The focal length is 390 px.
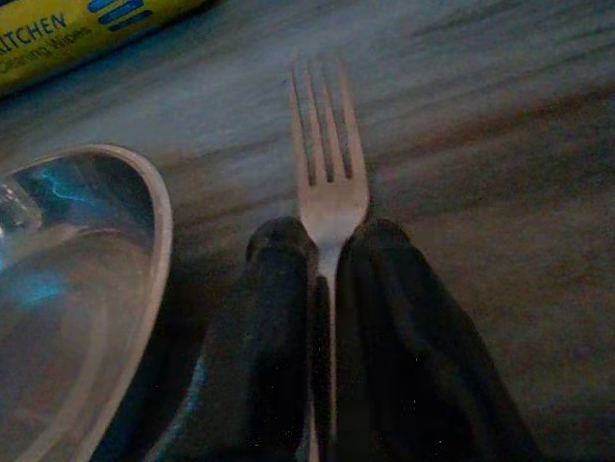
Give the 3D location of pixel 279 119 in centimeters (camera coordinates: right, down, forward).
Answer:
(-1.0, -4.1, 15.2)

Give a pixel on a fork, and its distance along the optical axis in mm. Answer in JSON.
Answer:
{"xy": [328, 172], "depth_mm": 131}

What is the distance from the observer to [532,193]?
0.10m

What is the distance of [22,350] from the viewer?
131 millimetres

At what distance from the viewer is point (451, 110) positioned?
0.401 ft

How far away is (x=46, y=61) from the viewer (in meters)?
0.27

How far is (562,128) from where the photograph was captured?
0.10 m

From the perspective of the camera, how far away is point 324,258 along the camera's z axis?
0.11 meters

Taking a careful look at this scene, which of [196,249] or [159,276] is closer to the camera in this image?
[159,276]

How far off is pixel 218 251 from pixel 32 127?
0.21 metres

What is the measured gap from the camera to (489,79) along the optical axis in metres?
0.12

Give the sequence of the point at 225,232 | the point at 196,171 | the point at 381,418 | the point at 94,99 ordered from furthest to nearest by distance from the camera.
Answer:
the point at 94,99, the point at 196,171, the point at 225,232, the point at 381,418

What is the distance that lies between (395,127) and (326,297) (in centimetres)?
6.1

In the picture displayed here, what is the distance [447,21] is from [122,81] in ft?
0.64

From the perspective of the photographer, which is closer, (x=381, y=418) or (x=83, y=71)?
(x=381, y=418)

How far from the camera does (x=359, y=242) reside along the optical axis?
94 mm

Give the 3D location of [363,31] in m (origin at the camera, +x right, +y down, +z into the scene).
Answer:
(0.026, -0.085, 0.170)
